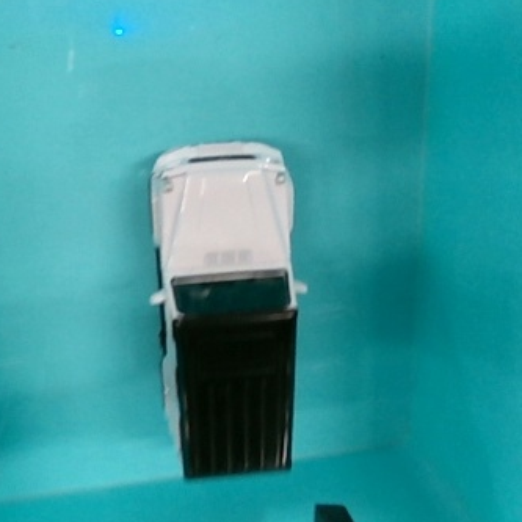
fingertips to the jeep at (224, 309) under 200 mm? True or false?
true
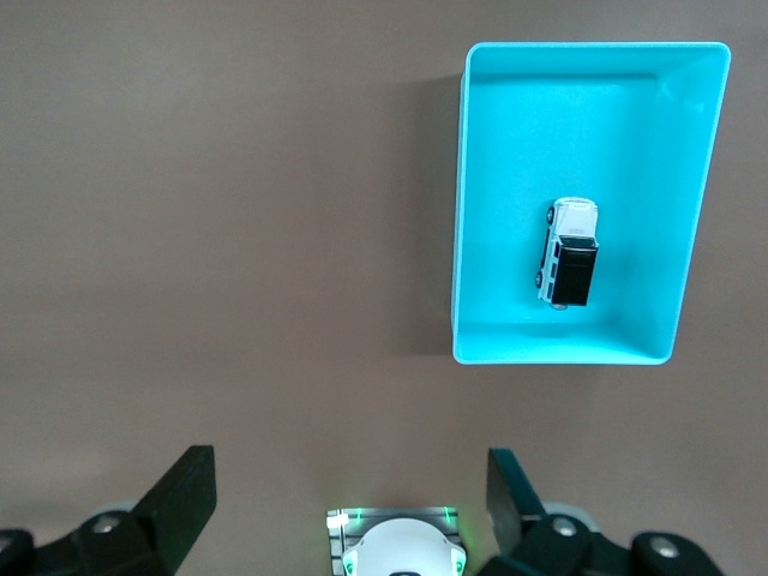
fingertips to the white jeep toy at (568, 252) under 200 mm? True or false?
false
